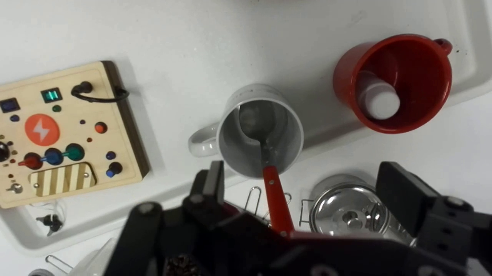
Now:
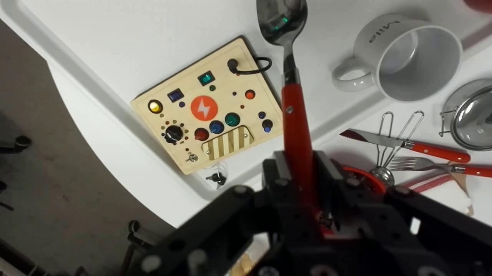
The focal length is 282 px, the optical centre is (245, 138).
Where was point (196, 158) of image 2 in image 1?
[20, 189]
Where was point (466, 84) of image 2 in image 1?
[332, 176]
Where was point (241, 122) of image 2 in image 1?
[85, 158]
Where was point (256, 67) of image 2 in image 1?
[112, 97]
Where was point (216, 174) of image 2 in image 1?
[49, 217]
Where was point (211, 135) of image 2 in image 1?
[45, 164]
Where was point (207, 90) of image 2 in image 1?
[50, 110]
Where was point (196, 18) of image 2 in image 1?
[62, 27]
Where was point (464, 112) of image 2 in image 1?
[324, 204]
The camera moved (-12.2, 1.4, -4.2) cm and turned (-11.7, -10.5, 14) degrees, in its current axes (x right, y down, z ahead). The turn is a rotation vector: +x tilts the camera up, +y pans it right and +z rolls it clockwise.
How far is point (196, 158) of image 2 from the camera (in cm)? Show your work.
Match in image 1: (20, 189)
Lens distortion: small
Corrected for the turn = (20, 189) rotated by (11.7, 10.5, -14) degrees = (109, 169)
Shift in x = 109 - 196 = -87 px
Pixels from centre = 109 - 245 = -136 px
Depth = (focal length × move right - pixels from centre × move ahead) / shift = (282 × (-12.2) - (-136) × (-4.2)) / (-87) = (-3440.4 - 571.2) / (-87) = -4011.6 / (-87) = 46.1 cm
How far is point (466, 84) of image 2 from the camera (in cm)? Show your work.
Match in image 1: (332, 176)
Lens distortion: small
Corrected for the turn = (332, 176) rotated by (11.7, 10.5, -14) degrees = (393, 89)
Shift in x = 393 - 466 = -73 px
Pixels from centre = 393 - 245 = 148 px
Depth = (focal length × move right - pixels from centre × move ahead) / shift = (282 × (-12.2) - 148 × (-4.2)) / (-73) = (-3440.4 - (-621.6)) / (-73) = -2818.8 / (-73) = 38.6 cm
